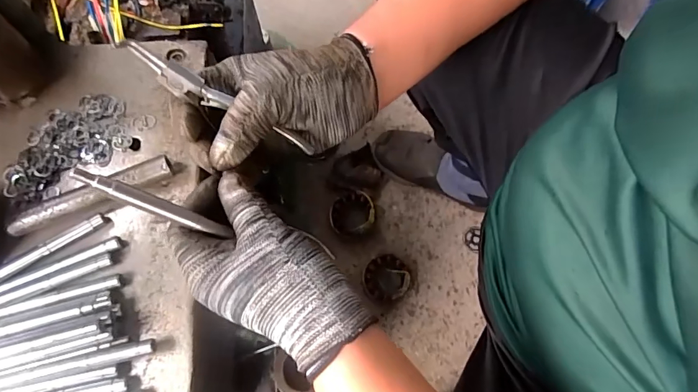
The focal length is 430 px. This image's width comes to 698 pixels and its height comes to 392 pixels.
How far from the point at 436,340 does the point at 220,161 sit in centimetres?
60.2

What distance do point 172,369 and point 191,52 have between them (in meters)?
0.305

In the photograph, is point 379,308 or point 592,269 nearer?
point 592,269

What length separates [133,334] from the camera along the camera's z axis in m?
0.351

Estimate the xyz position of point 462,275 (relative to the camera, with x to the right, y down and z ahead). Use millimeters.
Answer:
(211, 148, 808)

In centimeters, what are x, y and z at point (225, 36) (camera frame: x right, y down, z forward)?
(-19.5, -25.1, 68.1)

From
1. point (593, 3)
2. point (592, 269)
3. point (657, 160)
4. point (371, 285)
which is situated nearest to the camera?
point (657, 160)

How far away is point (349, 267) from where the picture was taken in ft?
2.635

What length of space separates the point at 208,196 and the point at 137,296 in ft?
0.419

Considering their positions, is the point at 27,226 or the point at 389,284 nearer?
the point at 27,226

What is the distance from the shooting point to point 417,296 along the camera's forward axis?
0.789m

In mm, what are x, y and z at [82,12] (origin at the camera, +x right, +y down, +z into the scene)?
(-355, -244, 578)

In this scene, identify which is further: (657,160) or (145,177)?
(145,177)

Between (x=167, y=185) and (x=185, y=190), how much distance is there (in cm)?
1.7

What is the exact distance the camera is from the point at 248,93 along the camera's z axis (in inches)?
11.22

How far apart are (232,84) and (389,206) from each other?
22.94 inches

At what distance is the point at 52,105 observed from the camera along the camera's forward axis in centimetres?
42.7

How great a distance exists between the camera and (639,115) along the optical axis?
0.279 metres

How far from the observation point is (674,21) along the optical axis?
0.257 meters

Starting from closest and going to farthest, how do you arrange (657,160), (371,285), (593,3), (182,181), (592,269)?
(657,160) < (592,269) < (182,181) < (371,285) < (593,3)

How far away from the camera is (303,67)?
0.295 meters

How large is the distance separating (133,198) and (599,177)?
32.1 centimetres

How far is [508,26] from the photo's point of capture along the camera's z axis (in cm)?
42.9
